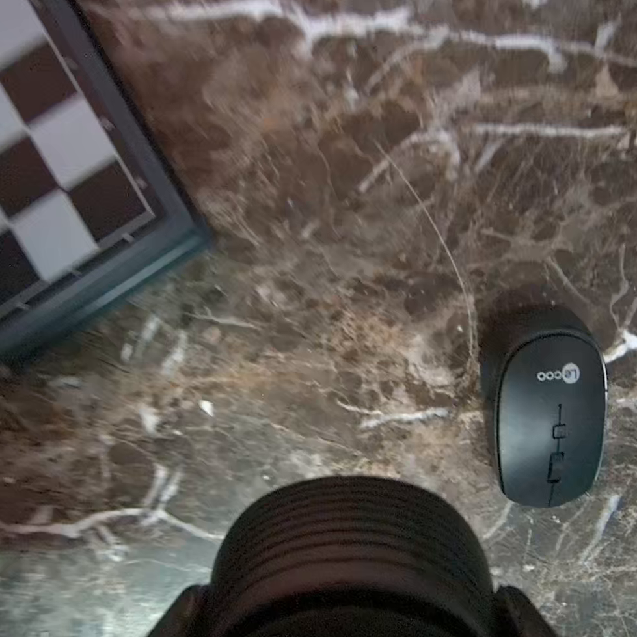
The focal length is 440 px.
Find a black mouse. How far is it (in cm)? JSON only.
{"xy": [545, 383], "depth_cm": 21.2}
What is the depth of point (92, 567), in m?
0.24
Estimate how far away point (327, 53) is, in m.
0.23
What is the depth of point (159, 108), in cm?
22.7
